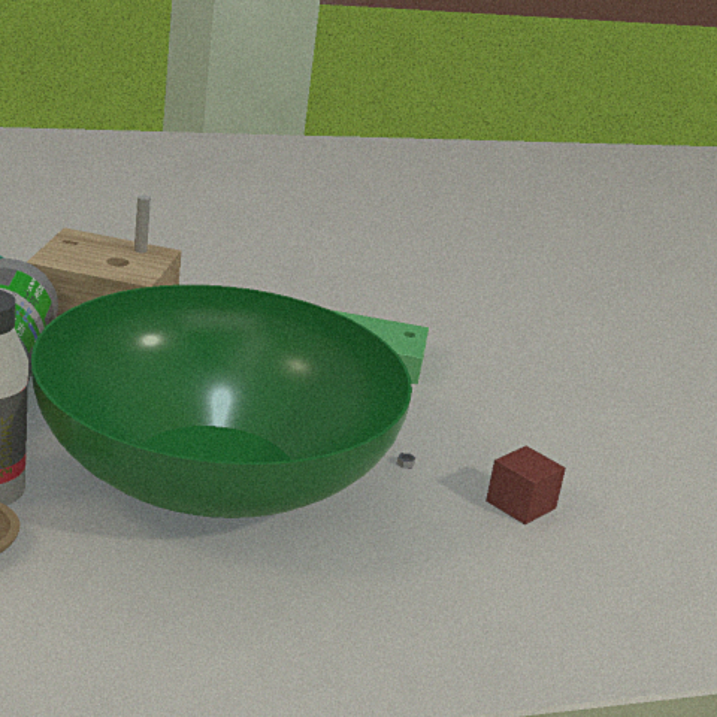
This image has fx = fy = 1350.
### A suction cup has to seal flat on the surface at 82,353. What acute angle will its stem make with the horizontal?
About 29 deg.

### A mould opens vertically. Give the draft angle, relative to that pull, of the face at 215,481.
About 11 deg.

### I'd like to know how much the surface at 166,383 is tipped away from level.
About 36 deg.

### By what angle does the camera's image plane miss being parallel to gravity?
About 26 deg.

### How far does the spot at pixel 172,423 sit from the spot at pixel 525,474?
About 8 inches.

